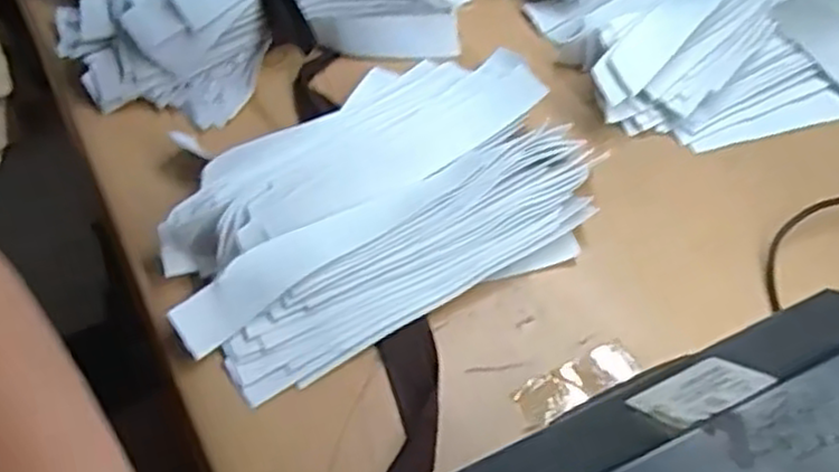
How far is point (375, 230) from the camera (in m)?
0.430
